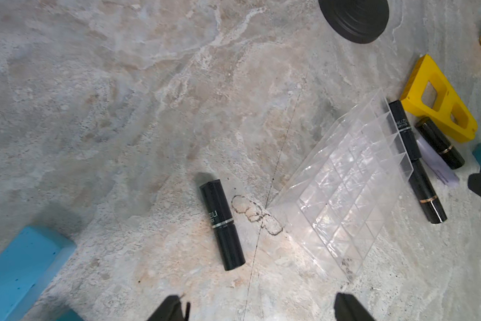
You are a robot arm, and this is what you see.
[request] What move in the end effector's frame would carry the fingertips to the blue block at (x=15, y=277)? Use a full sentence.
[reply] Using the gripper's own axes, the move from the fingertips to the blue block at (x=15, y=277) is 16.0 cm left, 4.4 cm down and 5.0 cm forward.
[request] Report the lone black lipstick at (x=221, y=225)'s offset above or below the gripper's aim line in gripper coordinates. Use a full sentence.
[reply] The up/down move of the end effector in its own frame that lines it up with the lone black lipstick at (x=221, y=225) is 5.2 cm down.
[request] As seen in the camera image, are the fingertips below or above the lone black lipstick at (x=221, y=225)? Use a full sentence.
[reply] The fingertips appear below the lone black lipstick at (x=221, y=225) in the camera image.
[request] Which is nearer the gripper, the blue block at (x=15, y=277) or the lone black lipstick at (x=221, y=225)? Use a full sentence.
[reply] When the lone black lipstick at (x=221, y=225) and the blue block at (x=15, y=277) are compared by distance to the fingertips, the closer is the lone black lipstick.
